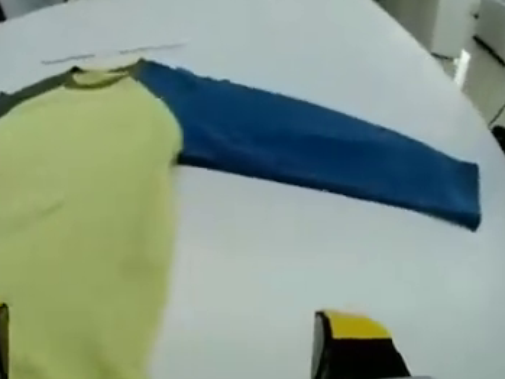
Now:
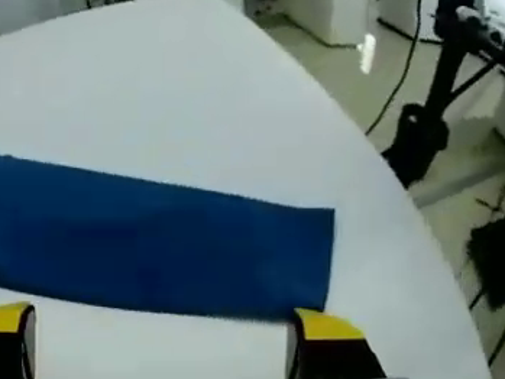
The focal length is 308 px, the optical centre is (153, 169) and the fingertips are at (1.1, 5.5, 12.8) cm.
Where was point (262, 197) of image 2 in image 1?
[432, 147]
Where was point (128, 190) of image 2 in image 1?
[346, 122]
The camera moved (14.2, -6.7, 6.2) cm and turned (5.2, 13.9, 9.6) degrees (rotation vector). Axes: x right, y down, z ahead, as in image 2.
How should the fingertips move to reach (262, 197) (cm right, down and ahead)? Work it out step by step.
Match in image 1: (432, 147)
Lens distortion: too large to triangulate
Depth ≈ 22.2 cm
Right of the camera ≈ 8.2 cm
Down from the camera ≈ 2.1 cm
From the fingertips = (right, down, depth) - fingertips = (8.2, 2.1, 22.2) - (1.1, 5.5, 12.8) = (7.1, -3.4, 9.4) cm
Between the fingers? no
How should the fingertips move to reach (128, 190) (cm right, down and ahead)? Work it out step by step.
Match in image 1: (346, 122)
Lens distortion: too large to triangulate
Depth ≈ 24.9 cm
Right of the camera = (x - centre x) · depth / focal length = (128 - 153) · 24.9 / 308 = -2.0 cm
Down from the camera = (y - centre y) · depth / focal length = (190 - 169) · 24.9 / 308 = 1.7 cm
From the fingertips = (right, down, depth) - fingertips = (-2.0, 1.7, 24.9) - (1.1, 5.5, 12.8) = (-3.1, -3.8, 12.1) cm
Between the fingers? no
